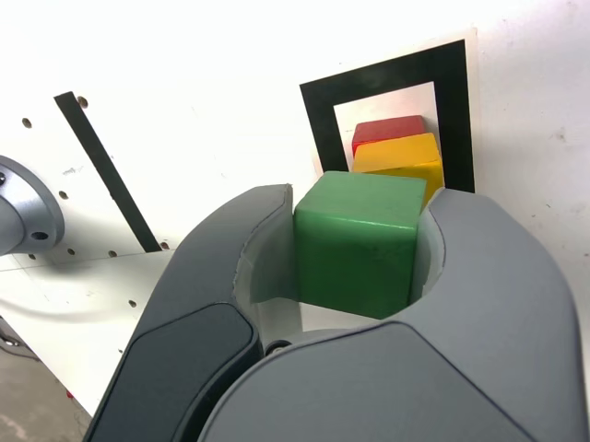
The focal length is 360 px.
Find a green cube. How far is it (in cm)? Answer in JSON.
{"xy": [355, 227], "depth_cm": 10.8}
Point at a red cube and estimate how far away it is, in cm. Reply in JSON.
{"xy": [404, 126], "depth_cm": 20.9}
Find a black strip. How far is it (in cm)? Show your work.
Location: (68, 105)
Endpoints: (62, 94), (153, 251)
Size in the image = sqrt((153 - 62)^2 + (251 - 94)^2) = 181 px
Physical size: about 14.9 cm
Distance = focal length * physical size / size in the image = 360 * 14.9 / 181 = 29.6 cm
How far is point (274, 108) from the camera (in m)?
0.242
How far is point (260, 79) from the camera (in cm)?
23.5
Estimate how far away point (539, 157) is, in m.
0.220
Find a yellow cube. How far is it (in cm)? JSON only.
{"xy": [412, 156], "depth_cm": 16.7}
